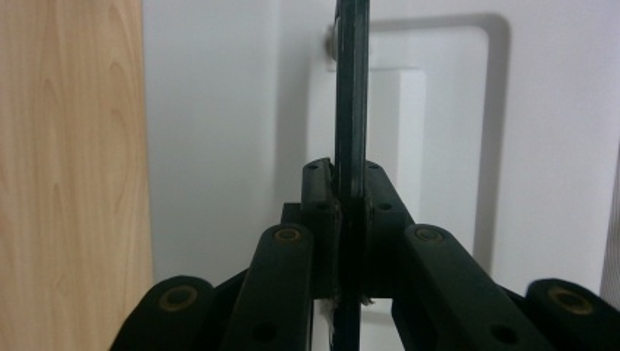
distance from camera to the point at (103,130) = 11.7 in
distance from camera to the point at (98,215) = 12.1 in
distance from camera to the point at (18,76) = 11.5 in
